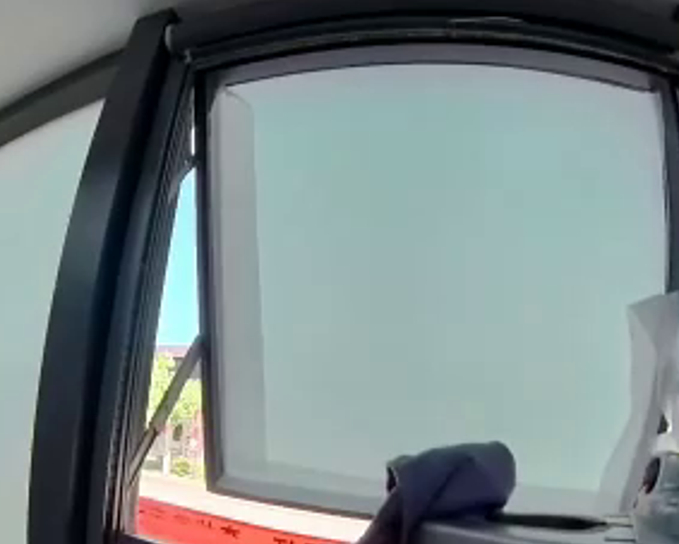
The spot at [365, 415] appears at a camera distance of 57.8 cm.
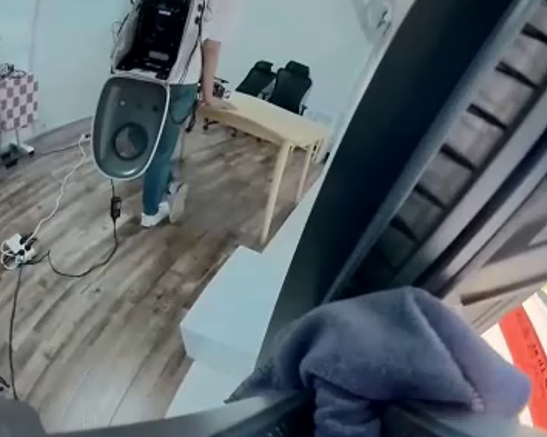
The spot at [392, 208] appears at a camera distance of 6.7 cm.
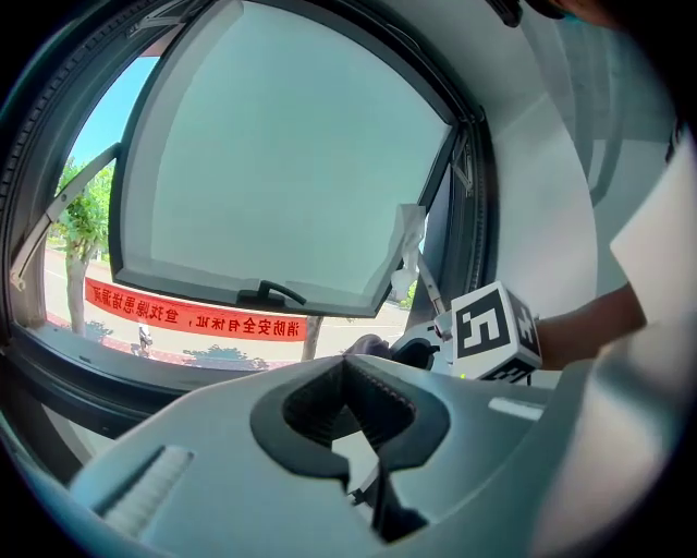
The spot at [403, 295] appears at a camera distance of 48.5 cm.
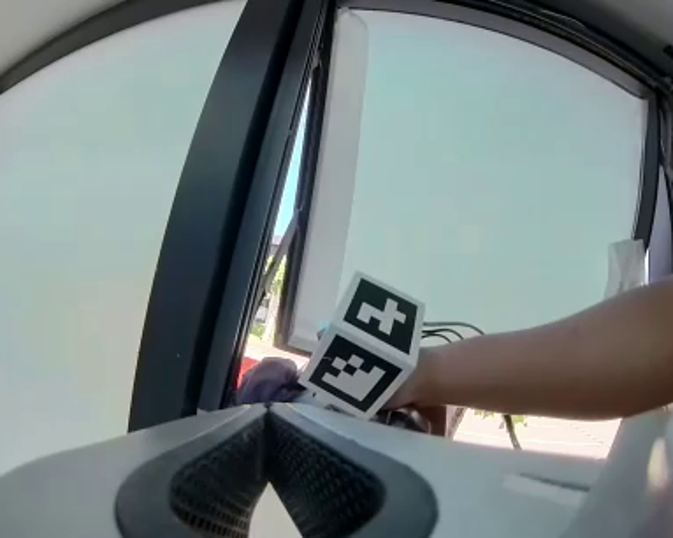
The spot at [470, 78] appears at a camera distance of 47.5 cm.
